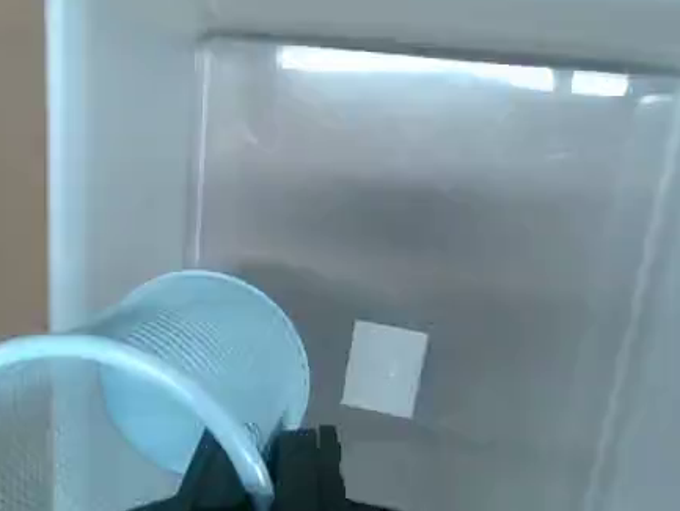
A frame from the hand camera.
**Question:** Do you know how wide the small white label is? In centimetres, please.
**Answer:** 3.5 centimeters

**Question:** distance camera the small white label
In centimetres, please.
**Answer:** 29.9 centimeters

